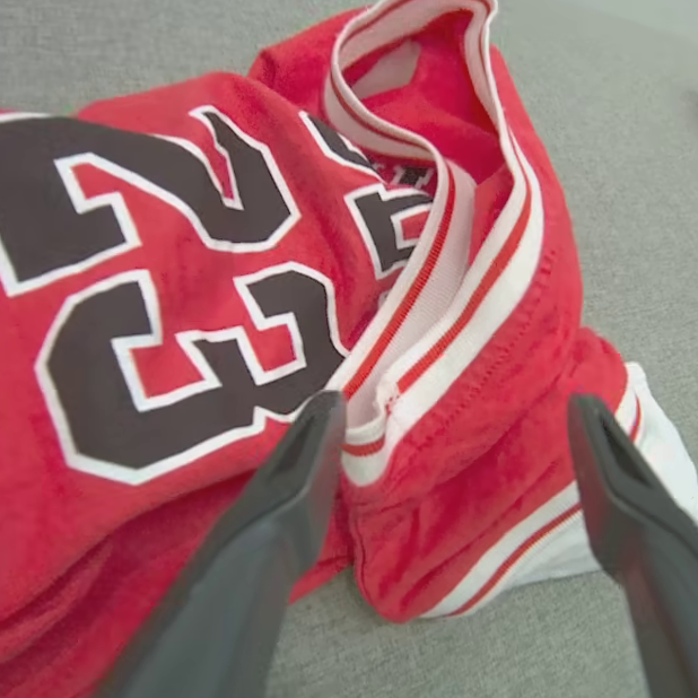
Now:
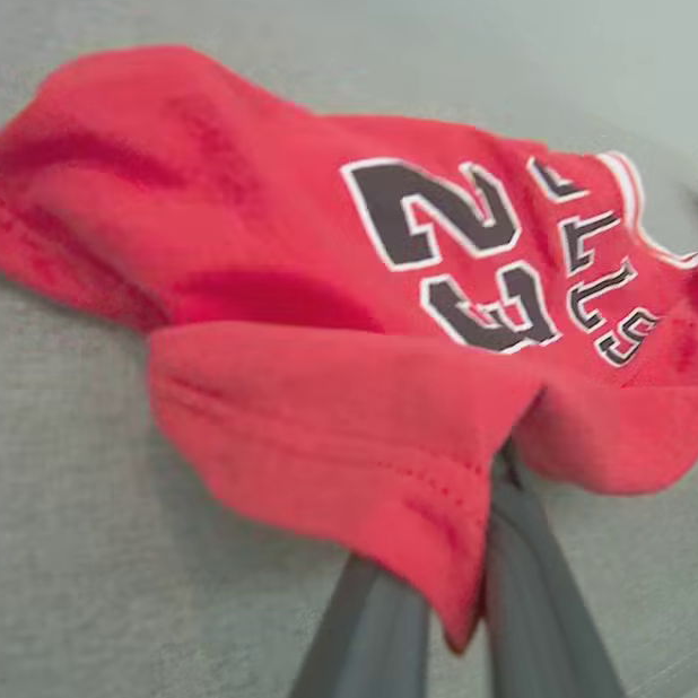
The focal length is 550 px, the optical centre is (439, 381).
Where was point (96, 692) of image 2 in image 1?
out of view
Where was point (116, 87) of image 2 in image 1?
out of view
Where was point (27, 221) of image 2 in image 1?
out of view
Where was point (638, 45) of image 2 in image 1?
out of view
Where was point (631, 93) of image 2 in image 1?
out of view
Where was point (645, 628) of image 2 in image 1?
out of view
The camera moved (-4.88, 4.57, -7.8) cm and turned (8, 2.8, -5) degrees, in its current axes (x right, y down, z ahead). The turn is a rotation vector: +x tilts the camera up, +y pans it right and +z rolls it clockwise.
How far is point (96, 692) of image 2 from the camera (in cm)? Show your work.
Same point in image 1: out of view, so can't triangulate
Depth by eye ≈ 14.2 cm
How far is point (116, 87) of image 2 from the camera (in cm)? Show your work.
Same point in image 1: out of view, so can't triangulate
Depth by eye ≈ 16.0 cm
